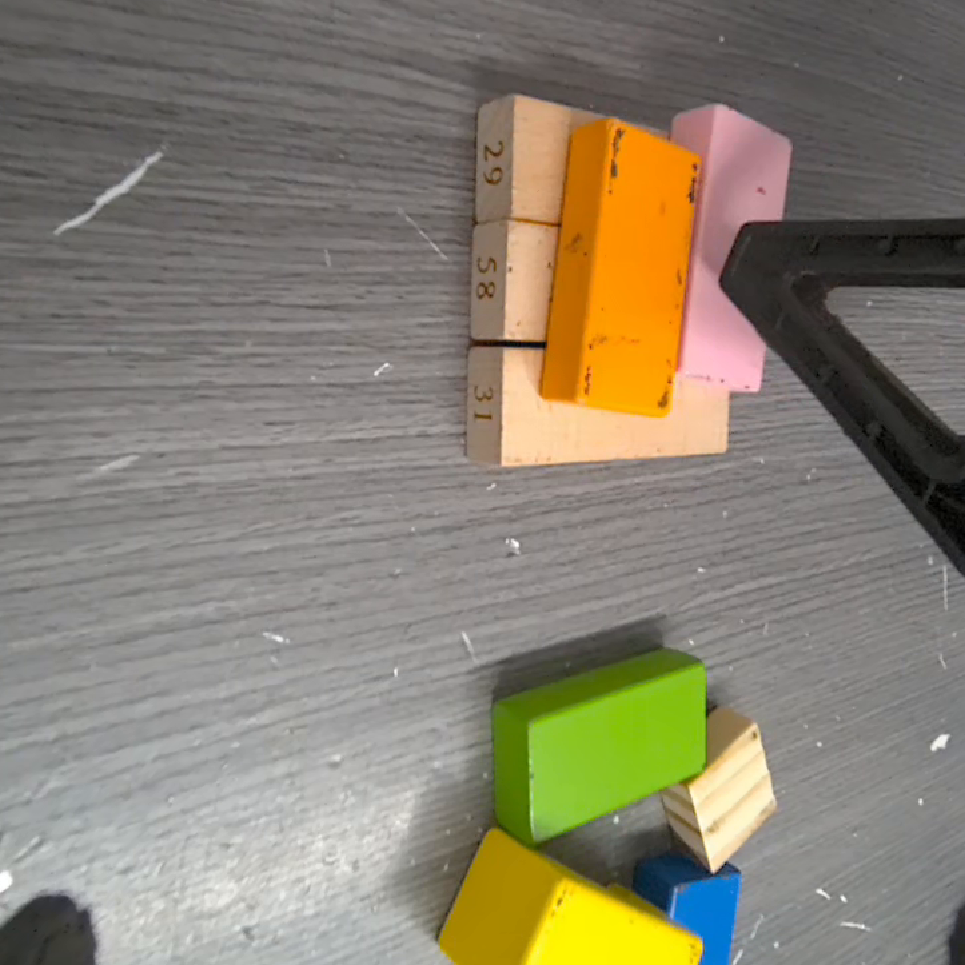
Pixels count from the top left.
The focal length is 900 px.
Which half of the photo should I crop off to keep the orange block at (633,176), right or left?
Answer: left
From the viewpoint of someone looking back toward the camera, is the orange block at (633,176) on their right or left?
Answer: left
